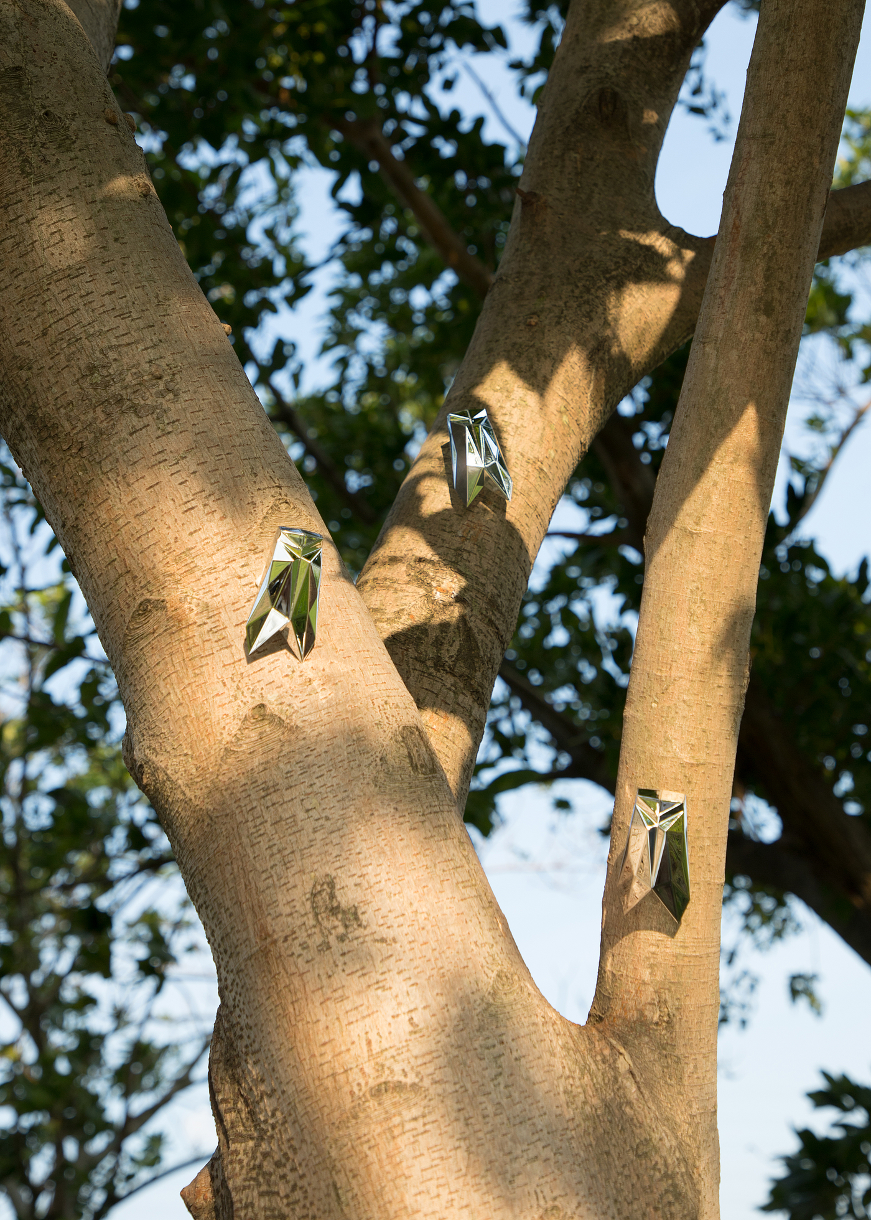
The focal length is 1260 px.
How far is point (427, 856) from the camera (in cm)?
105.9
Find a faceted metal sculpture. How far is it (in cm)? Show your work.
Location: (288, 592)
Edges: (249, 654), (304, 530)
Apparent span = √((304 − 249)² + (654 − 530)²) = 136 px
True span ≈ 12.0 cm
Depth = focal length × true span ÷ apparent span = 1260 × 12.0 ÷ 136 = 111.2 cm
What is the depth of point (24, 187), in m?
1.195
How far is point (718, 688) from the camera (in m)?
1.200
